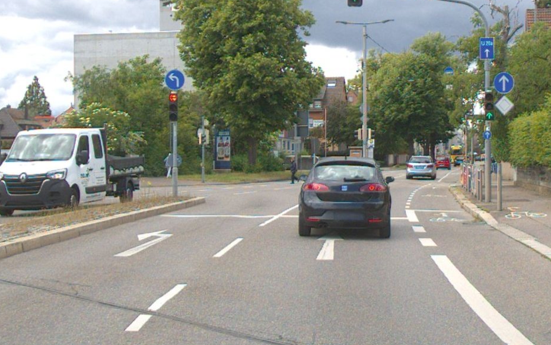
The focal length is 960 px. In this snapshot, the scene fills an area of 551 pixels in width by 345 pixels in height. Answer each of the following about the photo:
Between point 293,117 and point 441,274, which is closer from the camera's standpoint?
point 441,274

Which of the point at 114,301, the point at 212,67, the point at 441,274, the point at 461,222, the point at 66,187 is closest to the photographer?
the point at 114,301

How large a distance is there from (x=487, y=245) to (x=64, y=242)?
23.7 feet

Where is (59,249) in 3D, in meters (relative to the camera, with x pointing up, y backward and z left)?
(-1.16, -15.60, 3.42)

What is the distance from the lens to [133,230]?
19.4 m

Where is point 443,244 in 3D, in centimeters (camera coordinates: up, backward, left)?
(-119, -1629, -288)

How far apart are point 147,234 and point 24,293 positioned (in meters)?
8.10

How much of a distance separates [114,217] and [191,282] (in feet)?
32.4

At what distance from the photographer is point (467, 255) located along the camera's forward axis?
578 inches

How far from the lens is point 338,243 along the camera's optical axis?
16.6 meters

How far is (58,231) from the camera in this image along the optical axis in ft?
55.7

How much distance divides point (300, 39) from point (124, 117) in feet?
55.1

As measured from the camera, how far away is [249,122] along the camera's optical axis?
6615cm

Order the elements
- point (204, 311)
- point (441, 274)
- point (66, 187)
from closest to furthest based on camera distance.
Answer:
point (204, 311), point (441, 274), point (66, 187)

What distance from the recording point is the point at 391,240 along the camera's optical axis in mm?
17260

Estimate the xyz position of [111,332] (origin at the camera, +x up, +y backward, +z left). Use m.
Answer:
(-1.31, -8.42, 1.40)

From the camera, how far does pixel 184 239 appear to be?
57.3 feet

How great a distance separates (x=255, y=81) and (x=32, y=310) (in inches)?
2202

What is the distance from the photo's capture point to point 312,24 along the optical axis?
69743mm

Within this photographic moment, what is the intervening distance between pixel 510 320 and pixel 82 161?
18.9 m

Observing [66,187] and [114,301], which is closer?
[114,301]

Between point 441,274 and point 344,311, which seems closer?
point 344,311

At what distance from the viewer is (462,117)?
1685 inches
